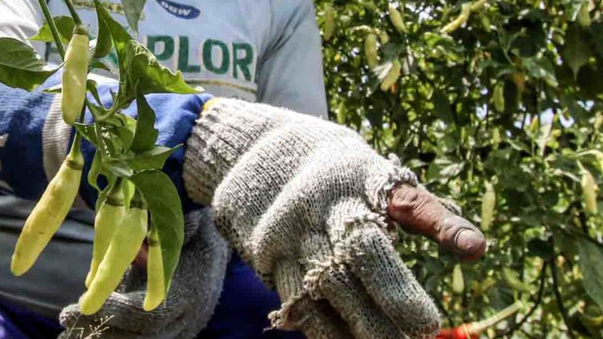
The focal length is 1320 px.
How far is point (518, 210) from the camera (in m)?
1.23
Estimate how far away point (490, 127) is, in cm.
133.7
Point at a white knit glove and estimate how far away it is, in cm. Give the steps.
Location: (322, 225)
Endpoints: (206, 109), (434, 333)
Span in pixels = √((434 - 206)² + (333 - 109)²) = 320 px
Actual span ≈ 17.6 cm
Distance = focal length · actual span / span in pixels = 1320 · 17.6 / 320 = 72.6 cm
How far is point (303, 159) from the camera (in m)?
0.74
